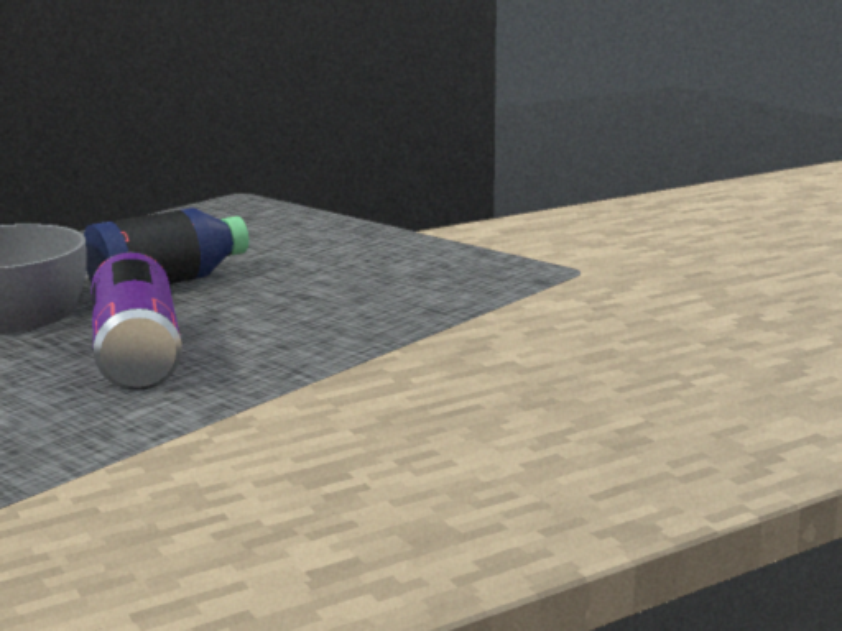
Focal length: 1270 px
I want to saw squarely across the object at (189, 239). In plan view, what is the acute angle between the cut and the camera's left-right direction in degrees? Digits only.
54
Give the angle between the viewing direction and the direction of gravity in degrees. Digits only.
71
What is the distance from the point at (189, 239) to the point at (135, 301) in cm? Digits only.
18.9
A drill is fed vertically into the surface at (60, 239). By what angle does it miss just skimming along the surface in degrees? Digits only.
3
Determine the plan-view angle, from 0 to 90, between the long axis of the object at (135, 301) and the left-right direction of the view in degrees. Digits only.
76
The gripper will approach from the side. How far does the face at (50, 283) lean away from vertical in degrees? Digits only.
7
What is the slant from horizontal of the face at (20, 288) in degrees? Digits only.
84
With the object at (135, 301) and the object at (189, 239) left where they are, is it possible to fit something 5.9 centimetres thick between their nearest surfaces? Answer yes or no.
No.
